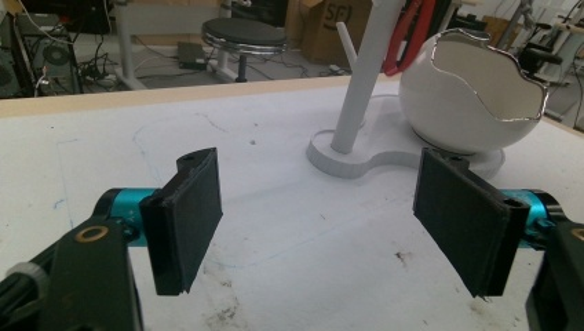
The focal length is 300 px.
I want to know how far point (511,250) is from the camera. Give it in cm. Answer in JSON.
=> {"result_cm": 7.1}
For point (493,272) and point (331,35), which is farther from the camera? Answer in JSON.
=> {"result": "point (331,35)"}
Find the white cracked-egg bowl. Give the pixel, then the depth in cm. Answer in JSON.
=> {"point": [467, 97], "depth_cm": 25.4}
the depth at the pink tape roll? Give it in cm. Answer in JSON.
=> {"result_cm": null}
